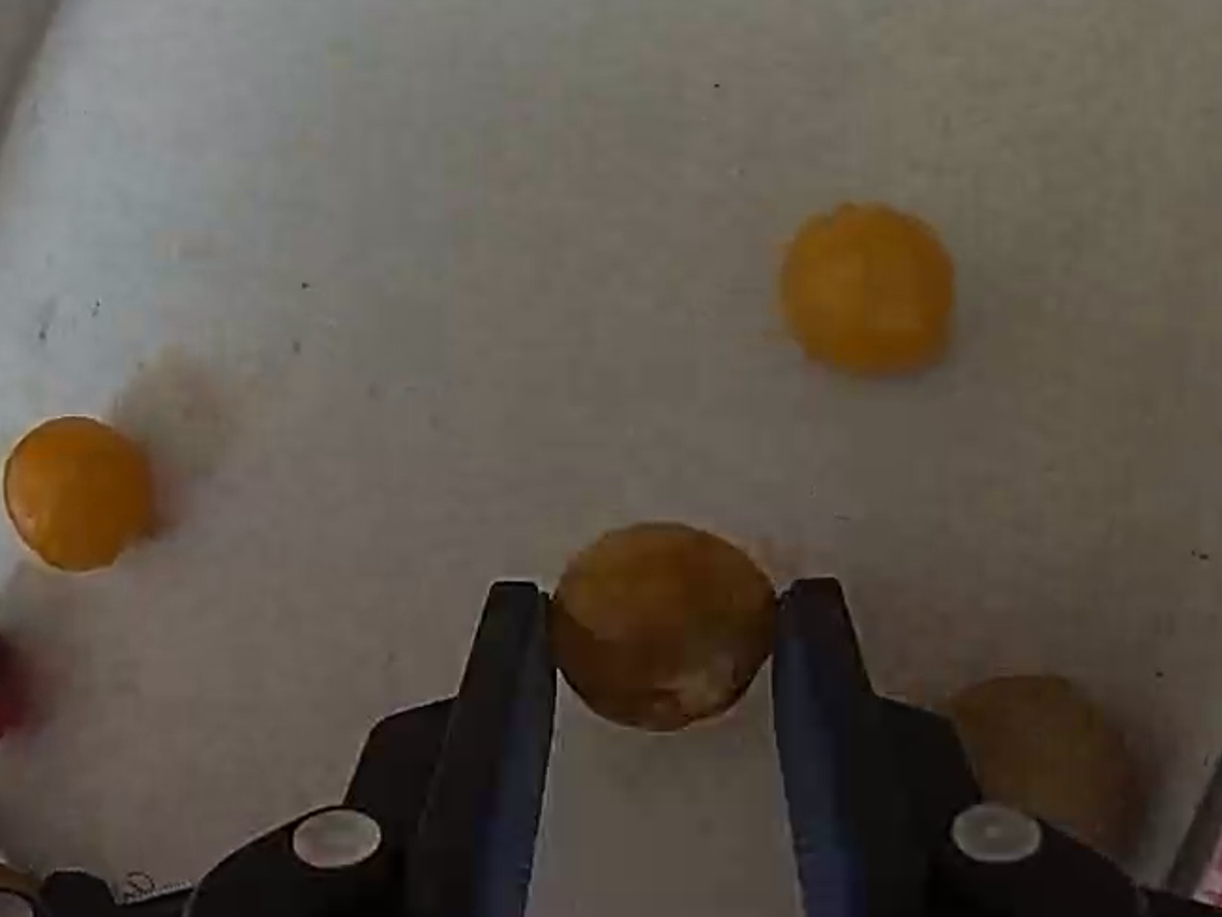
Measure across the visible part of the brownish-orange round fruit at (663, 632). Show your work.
Real span ≈ 2.1 cm
Endpoints: (663, 524), (663, 728)
Span in the image = 728 - 524 = 204 px
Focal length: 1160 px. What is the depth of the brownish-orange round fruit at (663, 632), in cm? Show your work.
Depth = focal length · real span / span in the image = 1160 · 2.1 / 204 = 11.9 cm
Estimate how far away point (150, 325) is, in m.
0.164
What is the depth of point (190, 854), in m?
0.150
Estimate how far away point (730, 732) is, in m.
0.135
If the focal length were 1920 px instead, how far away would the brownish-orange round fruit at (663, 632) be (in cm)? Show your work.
Depth = focal length · real span / span in the image = 1920 · 2.1 / 204 = 19.8 cm
